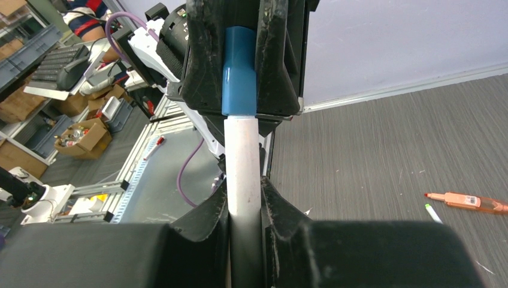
- Hey, how wide's the blue pen cap?
- 0.5 inches
- Seen from the camera, which is farther off, the white-bodied pen at (243, 157) or the green-tipped pen at (432, 212)?
A. the green-tipped pen B. the white-bodied pen
- A
- Work out how far the orange pen at (467, 201) is from the camera's viewpoint.
A. 8.9 inches B. 4.5 inches C. 17.5 inches
- C
